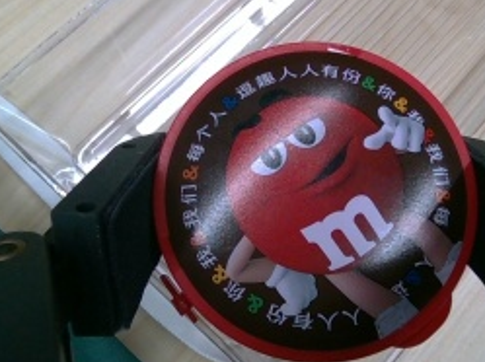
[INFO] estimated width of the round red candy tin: 2.5 inches
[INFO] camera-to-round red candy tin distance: 3.3 inches
